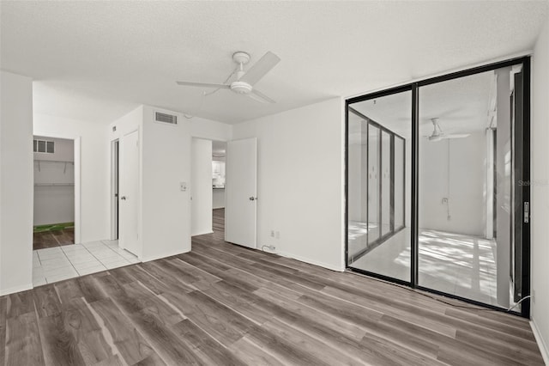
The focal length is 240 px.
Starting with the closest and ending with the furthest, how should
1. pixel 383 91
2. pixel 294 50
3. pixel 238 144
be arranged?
pixel 294 50 → pixel 383 91 → pixel 238 144

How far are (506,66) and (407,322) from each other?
2710 mm

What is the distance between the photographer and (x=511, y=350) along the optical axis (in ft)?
5.99

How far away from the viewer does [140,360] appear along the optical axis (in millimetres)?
1714

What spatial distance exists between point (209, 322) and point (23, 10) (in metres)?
2.87

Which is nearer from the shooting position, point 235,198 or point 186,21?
point 186,21

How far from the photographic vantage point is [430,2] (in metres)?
1.64

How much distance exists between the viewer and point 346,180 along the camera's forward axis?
3529 mm

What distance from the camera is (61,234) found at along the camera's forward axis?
5586 mm

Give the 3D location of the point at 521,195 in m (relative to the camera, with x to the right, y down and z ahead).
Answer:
(2.38, 0.12, 2.29)

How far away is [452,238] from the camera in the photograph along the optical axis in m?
2.77

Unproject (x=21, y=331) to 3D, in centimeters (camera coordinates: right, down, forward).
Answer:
(-220, 128, 206)

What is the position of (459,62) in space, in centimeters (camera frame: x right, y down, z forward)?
(190, -124, 245)

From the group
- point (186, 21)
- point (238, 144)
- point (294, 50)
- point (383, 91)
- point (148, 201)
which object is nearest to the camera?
point (186, 21)

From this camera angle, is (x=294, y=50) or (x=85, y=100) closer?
(x=294, y=50)

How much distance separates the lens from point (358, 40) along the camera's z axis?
209 centimetres

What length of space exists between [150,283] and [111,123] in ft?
12.3

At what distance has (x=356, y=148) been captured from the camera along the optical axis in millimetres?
3604

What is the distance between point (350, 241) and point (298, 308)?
4.94 ft

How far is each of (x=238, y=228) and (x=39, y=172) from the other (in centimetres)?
563

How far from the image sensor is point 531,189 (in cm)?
222

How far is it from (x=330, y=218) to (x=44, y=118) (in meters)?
5.54

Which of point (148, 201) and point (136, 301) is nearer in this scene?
point (136, 301)
